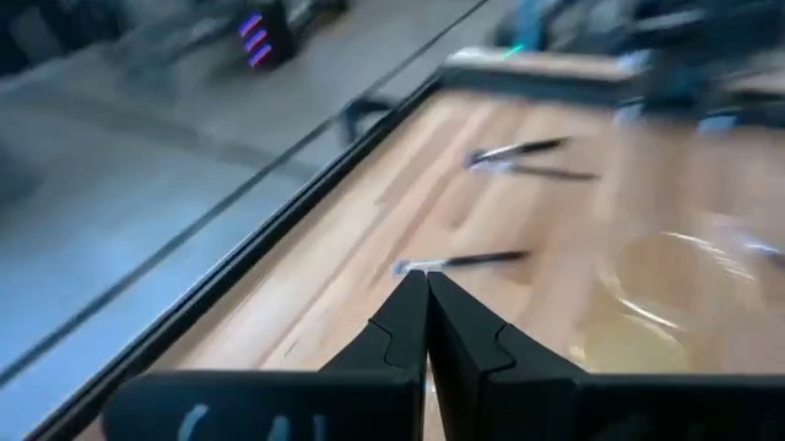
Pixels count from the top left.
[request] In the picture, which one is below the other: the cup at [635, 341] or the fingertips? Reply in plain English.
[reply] The cup at [635, 341] appears below the fingertips in the picture.
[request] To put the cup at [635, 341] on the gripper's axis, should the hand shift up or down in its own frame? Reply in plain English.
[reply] To aim directly at the cup at [635, 341], the end effector must shift, in its own frame, down.
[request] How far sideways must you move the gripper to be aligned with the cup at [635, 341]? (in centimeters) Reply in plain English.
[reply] The left/right gap between the gripper fingers and the cup at [635, 341] measures 18 centimeters to the right.
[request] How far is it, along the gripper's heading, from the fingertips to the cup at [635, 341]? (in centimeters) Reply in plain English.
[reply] The cup at [635, 341] lies ahead of the gripper tips, along the gripper axis, by 17 centimeters.
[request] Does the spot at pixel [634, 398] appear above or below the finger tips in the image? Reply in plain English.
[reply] The spot at pixel [634, 398] appears below the finger tips in the image.
